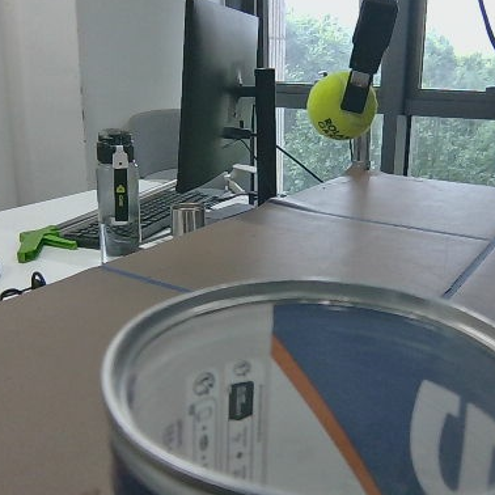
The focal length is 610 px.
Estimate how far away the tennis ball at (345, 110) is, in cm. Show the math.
Real span ≈ 6.2 cm
Edges: (314, 87), (369, 127)
Span in the image = √((369 - 314)² + (127 - 87)²) = 68 px
Distance from the camera = focal length × real span / span in the image = 610 × 6.2 / 68 = 55.6 cm
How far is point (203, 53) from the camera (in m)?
1.018
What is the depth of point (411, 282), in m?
0.726
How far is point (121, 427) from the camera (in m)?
0.177
